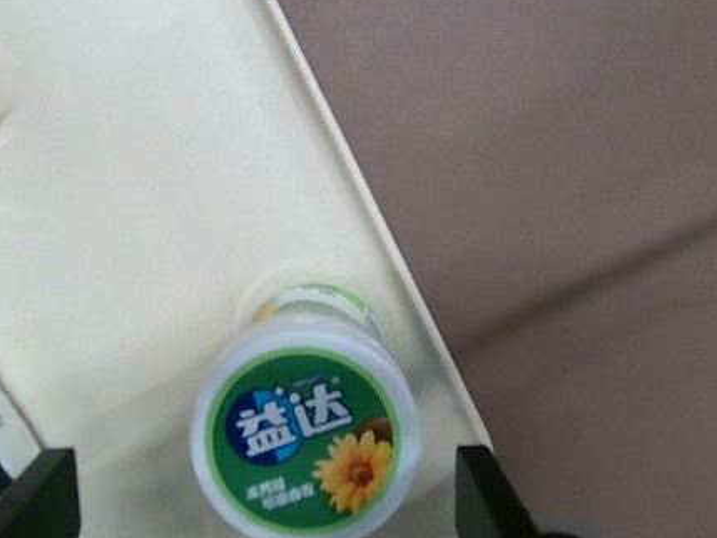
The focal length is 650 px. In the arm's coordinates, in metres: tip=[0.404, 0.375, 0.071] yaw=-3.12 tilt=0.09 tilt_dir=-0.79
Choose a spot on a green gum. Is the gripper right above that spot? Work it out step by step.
Green gum: at (308, 441)
Where the gripper would land: (272, 452)
Offset right in the image ≈ 0.009 m
Offset up in the image ≈ 0.005 m
Image right, in the arm's axes = (cos(yaw), sin(yaw)) = (cos(-3.12), sin(-3.12)) = (-1.000, -0.022)
Image up, in the arm's axes = (-sin(yaw), cos(yaw)) = (0.022, -1.000)
Move = offset right × image right + offset up × image up = 0.009 × (-1.000, -0.022) + 0.005 × (0.022, -1.000) = (-0.009, -0.005) m
Goal = tip + move = (0.404, 0.375) + (-0.009, -0.005) = (0.395, 0.370) m
Distance to move = √((-0.009)² + (-0.005)²) = 0.010 m
Lined up (within 0.02 m)? 0.010 < 0.02, so yes
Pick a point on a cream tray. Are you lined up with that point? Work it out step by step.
Cream tray: at (139, 146)
Where the gripper would land: (272, 452)
Offset right in the image ≈ -0.055 m
Offset up in the image ≈ 0.080 m
Image right, in the arm's axes = (cos(yaw), sin(yaw)) = (cos(-3.12), sin(-3.12)) = (-1.000, -0.022)
Image up, in the arm's axes = (-sin(yaw), cos(yaw)) = (0.022, -1.000)
Move = offset right × image right + offset up × image up = -0.055 × (-1.000, -0.022) + 0.080 × (0.022, -1.000) = (0.057, -0.079) m
Goal = tip + move = (0.404, 0.375) + (0.057, -0.079) = (0.461, 0.296) m
Distance to move = √(0.057² + (-0.079)²) = 0.097 m
Lined up (within 0.02 m)? 0.097 ≥ 0.02, so no
